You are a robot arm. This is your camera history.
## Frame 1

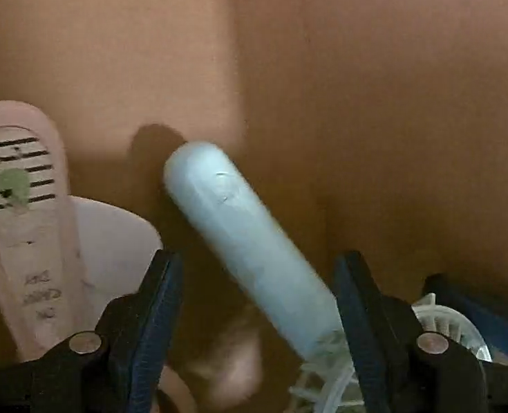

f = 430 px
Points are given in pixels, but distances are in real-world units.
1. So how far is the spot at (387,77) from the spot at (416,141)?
distance from the spot at (387,77) to the spot at (416,141) is roughly 34mm
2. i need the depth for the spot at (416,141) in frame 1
The estimated depth of the spot at (416,141) in frame 1 from the camera is 184mm.
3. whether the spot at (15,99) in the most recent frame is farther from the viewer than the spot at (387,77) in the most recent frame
no
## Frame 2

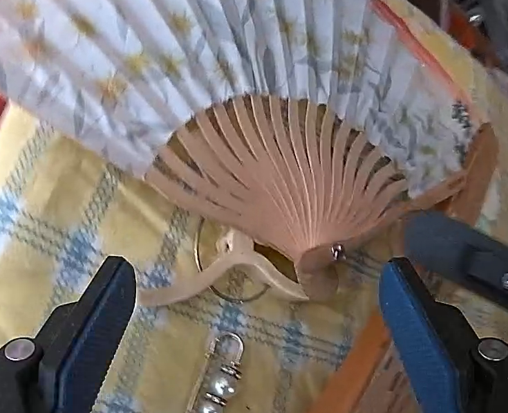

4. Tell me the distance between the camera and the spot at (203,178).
In camera coordinates, the spot at (203,178) has a depth of 147mm.
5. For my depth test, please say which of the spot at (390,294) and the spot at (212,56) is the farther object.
Seen from the camera, of the spot at (390,294) and the spot at (212,56) the further one is the spot at (212,56).
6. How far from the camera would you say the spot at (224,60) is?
From where the picture was taken, the spot at (224,60) is about 163mm away.
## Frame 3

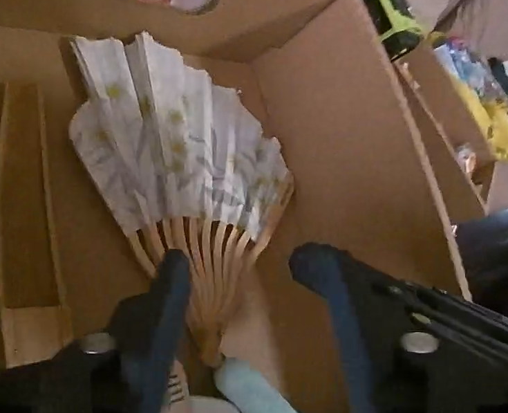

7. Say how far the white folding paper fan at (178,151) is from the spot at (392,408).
Taking depth into account, the white folding paper fan at (178,151) and the spot at (392,408) are 210mm apart.
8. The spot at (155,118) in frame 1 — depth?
The depth of the spot at (155,118) in frame 1 is 160mm.
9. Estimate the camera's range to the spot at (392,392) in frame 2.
The distance from the camera to the spot at (392,392) in frame 2 is 152mm.
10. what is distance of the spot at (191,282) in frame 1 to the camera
The distance between the lens and the spot at (191,282) in frame 1 is 175mm.
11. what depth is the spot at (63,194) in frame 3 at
From the lens, the spot at (63,194) in frame 3 is about 214mm away.
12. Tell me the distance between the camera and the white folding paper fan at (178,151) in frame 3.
The estimated depth of the white folding paper fan at (178,151) in frame 3 from the camera is 254mm.
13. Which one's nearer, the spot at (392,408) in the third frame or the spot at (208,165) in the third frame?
Measured from the camera, the closer of the spot at (392,408) in the third frame and the spot at (208,165) in the third frame is the spot at (392,408) in the third frame.
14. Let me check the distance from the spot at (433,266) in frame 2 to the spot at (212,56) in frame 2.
The distance separating the spot at (433,266) in frame 2 and the spot at (212,56) in frame 2 is roughly 113mm.
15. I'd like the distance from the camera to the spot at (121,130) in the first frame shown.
The spot at (121,130) in the first frame shown has a depth from the camera of 152mm.
